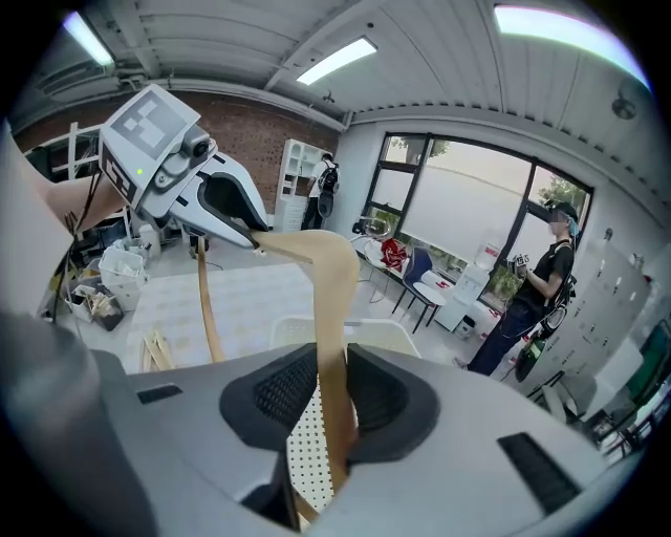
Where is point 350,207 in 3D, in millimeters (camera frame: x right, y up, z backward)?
(366, 1304, -3319)

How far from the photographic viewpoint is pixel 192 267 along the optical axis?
1.62 m

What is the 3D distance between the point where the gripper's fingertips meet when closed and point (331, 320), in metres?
0.02

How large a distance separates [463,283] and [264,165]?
3.80 metres

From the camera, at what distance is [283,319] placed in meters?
0.25

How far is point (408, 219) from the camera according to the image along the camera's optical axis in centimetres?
263.0

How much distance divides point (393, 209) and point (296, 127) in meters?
2.61

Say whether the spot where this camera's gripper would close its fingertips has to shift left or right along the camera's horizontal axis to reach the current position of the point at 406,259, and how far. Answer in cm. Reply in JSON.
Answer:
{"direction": "right", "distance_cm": 89.1}

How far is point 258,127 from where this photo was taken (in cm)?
222.1

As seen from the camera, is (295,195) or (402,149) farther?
(295,195)

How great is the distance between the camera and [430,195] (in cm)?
226.4

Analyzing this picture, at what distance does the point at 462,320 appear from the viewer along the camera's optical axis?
1.61 metres

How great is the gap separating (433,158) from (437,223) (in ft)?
3.65

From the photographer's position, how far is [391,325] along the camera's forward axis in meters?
0.30

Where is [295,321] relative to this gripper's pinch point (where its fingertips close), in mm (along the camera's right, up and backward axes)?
(-60, -41, -156)

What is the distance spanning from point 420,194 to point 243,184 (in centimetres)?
296.5

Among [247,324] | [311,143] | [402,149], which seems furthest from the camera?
[311,143]

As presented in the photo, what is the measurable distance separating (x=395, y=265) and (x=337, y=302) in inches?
71.09

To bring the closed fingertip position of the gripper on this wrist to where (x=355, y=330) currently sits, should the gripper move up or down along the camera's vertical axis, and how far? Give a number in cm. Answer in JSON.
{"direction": "down", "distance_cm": 7.2}

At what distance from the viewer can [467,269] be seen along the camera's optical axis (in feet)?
4.94

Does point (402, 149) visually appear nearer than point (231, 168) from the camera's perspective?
No

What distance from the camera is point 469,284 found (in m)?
1.50

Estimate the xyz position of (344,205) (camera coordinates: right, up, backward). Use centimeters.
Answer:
(23.7, 139.7, -343.3)

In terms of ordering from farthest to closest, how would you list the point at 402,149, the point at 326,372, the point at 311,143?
1. the point at 311,143
2. the point at 402,149
3. the point at 326,372

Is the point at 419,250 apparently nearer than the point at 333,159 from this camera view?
Yes

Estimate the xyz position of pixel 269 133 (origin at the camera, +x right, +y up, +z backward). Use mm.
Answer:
(-1229, 2569, -2399)

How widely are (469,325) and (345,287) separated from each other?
2.29 meters
